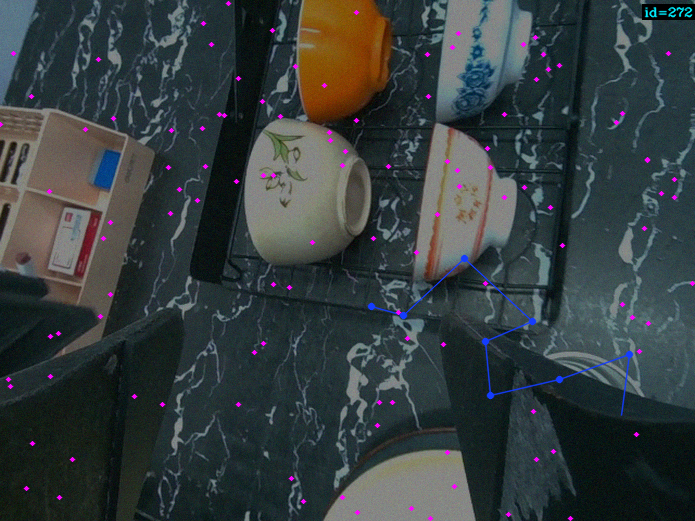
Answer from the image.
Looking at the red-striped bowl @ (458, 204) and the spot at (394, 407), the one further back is the spot at (394, 407).
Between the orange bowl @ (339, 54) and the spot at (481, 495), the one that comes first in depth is the spot at (481, 495).
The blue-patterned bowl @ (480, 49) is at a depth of 12.3 inches.
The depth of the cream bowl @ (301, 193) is 12.7 inches.
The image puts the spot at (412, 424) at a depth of 15.1 inches.
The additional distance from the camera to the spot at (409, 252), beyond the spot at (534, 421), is 12.8 inches.
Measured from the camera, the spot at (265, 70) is 18.1 inches away.
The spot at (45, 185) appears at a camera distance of 18.4 inches.
